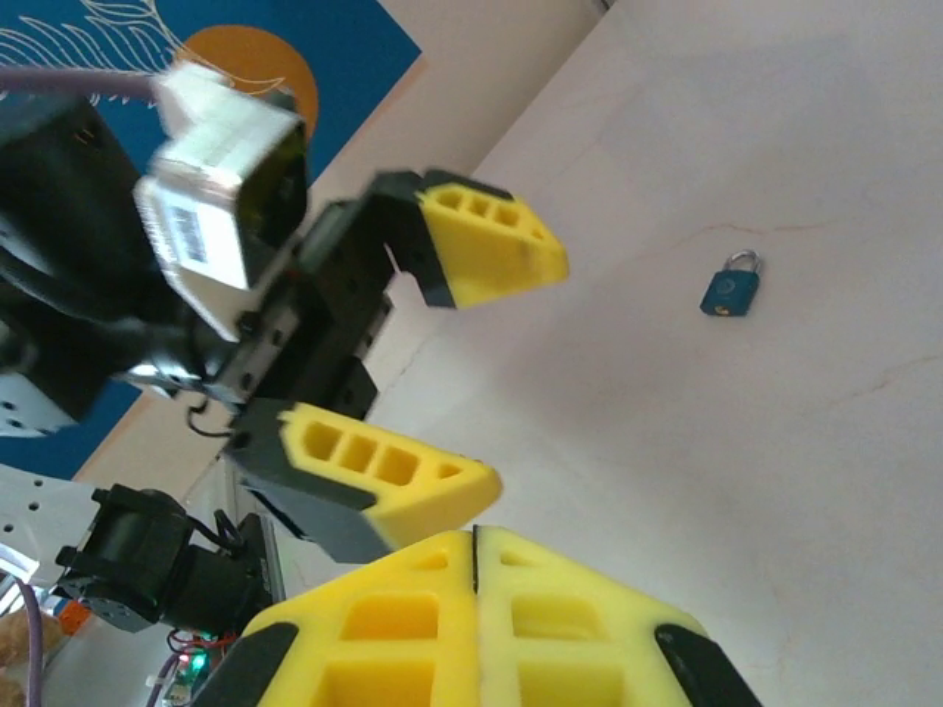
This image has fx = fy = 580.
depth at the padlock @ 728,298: 12.3 inches.
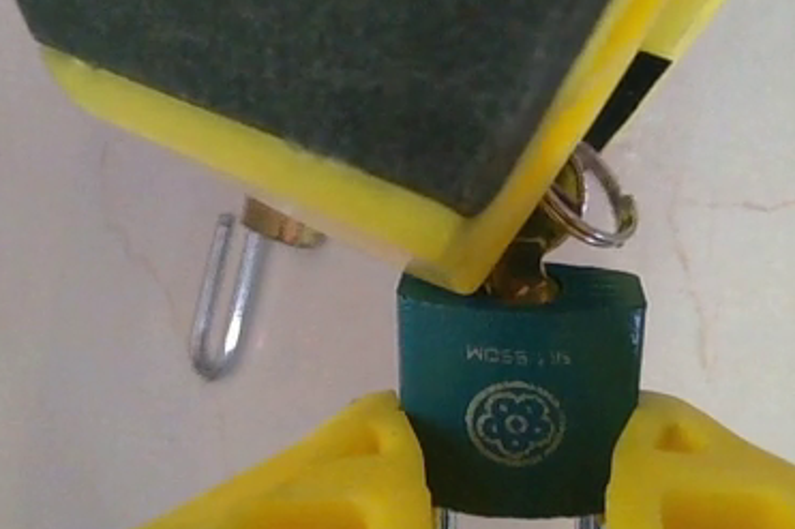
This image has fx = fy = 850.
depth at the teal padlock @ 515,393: 3.1 inches.
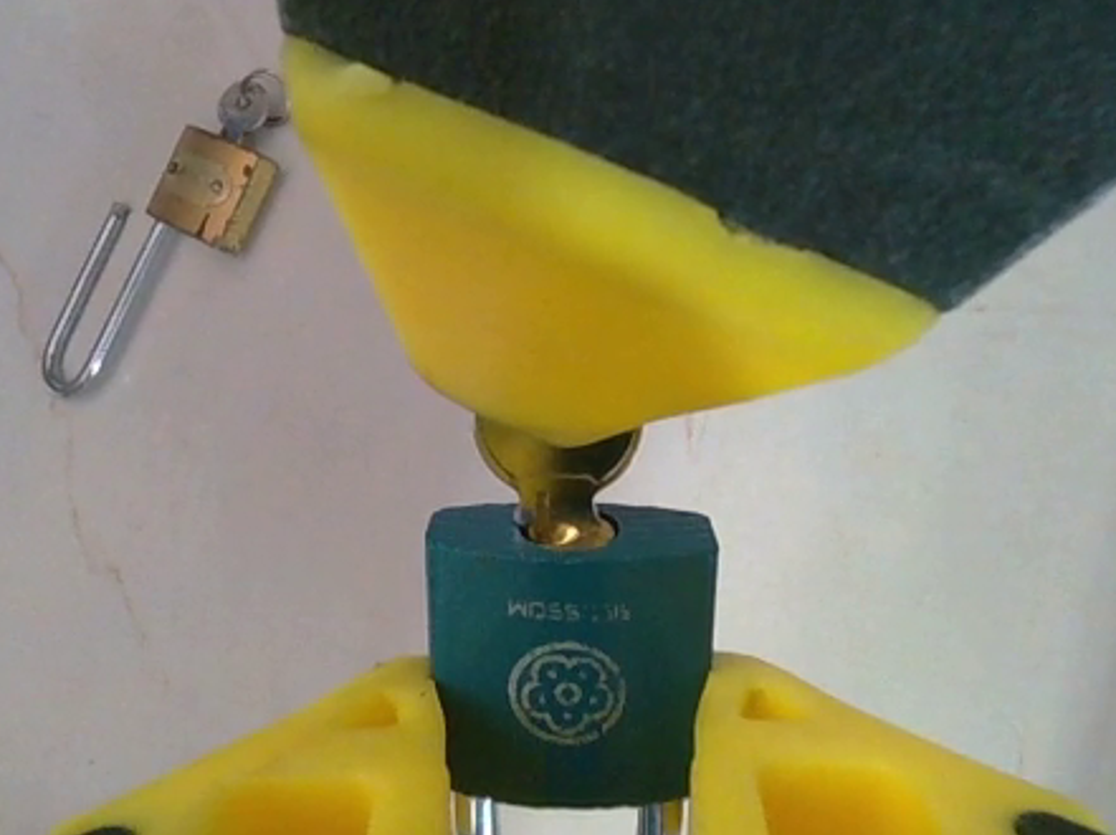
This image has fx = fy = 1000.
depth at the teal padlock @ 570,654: 3.2 inches.
